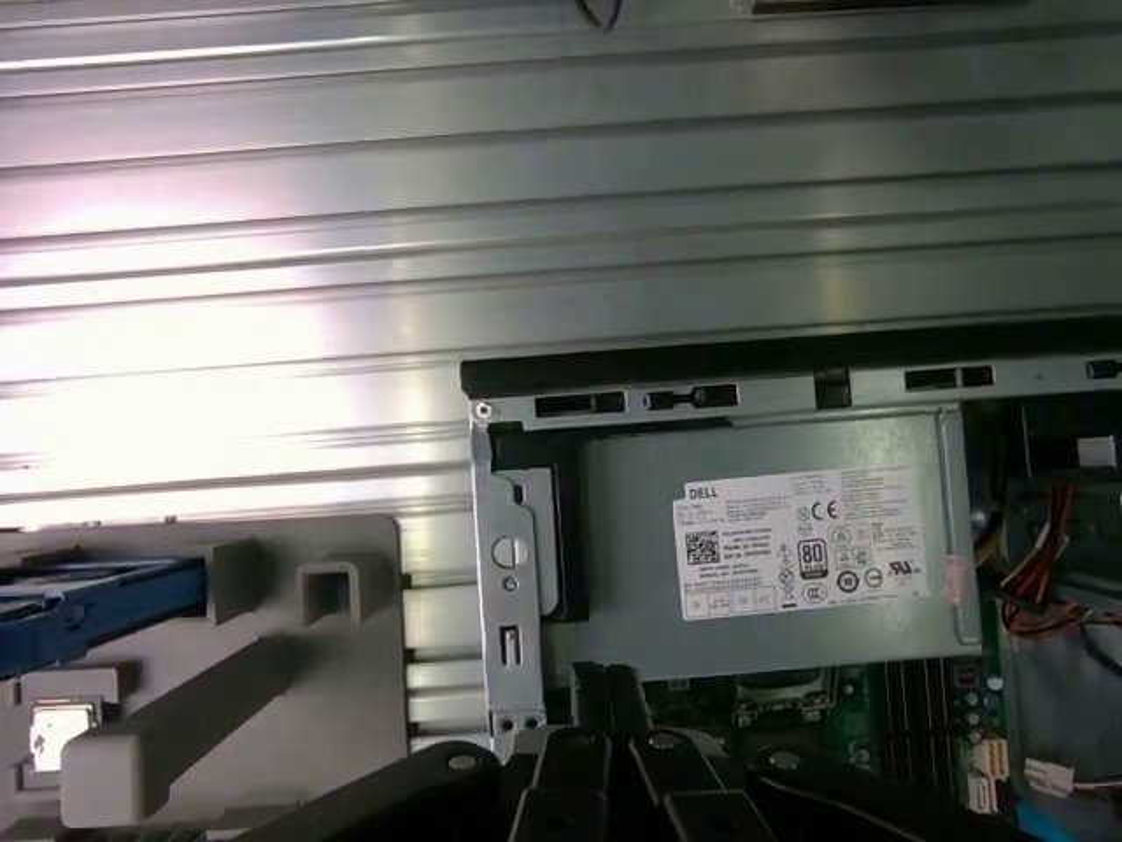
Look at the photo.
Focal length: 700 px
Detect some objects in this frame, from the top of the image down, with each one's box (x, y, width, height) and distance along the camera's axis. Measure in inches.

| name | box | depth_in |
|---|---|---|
| blue plastic part | [0, 560, 207, 121] | 9.1 |
| green circuit board | [645, 667, 235, 103] | 13.8 |
| small metal chip | [30, 702, 70, 72] | 13.8 |

